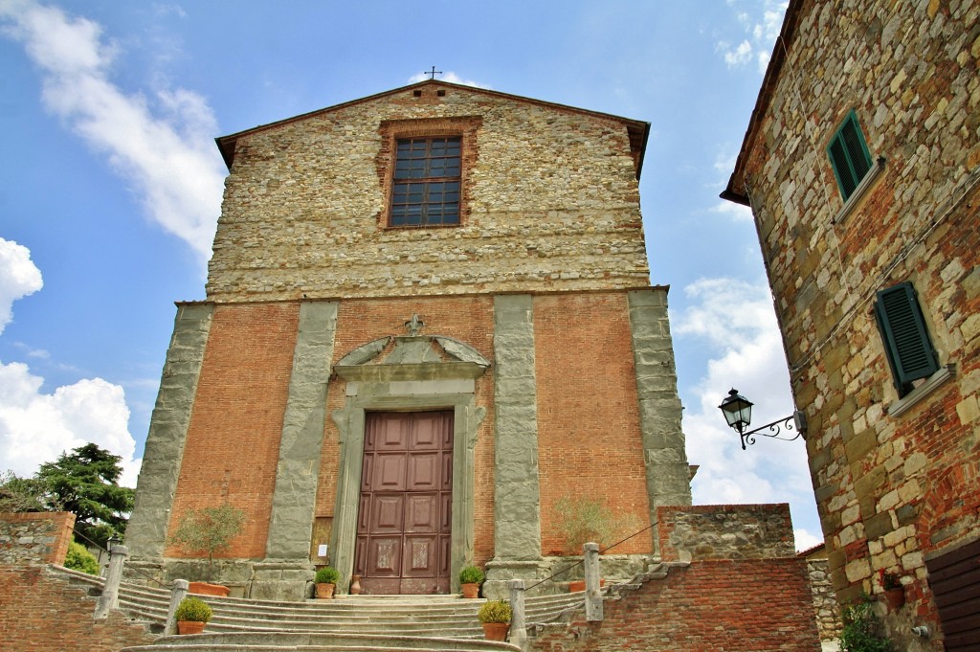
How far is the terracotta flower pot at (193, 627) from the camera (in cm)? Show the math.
Edge pixels: (176, 625), (206, 625)
Real span ≈ 32.7 cm
Span in pixels = 206 - 176 = 30 px
Focal length ≈ 720 px
Depth = focal length · real span / span in pixels = 720 · 32.7 / 30 = 784.8 cm
